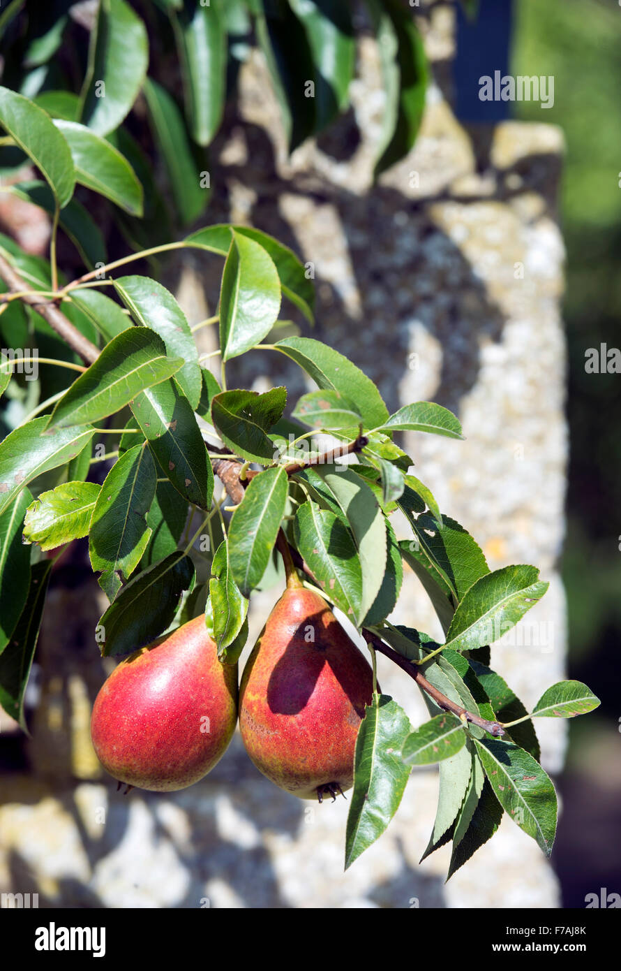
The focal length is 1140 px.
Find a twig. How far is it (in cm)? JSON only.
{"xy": [431, 689], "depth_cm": 46.0}
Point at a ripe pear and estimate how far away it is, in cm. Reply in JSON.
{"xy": [303, 697], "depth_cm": 47.1}
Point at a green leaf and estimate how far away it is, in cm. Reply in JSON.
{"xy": [377, 774], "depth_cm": 45.0}
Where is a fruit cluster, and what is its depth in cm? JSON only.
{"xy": [272, 703], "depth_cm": 47.3}
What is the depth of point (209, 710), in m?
0.490
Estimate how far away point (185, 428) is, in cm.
47.8
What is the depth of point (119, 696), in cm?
49.4
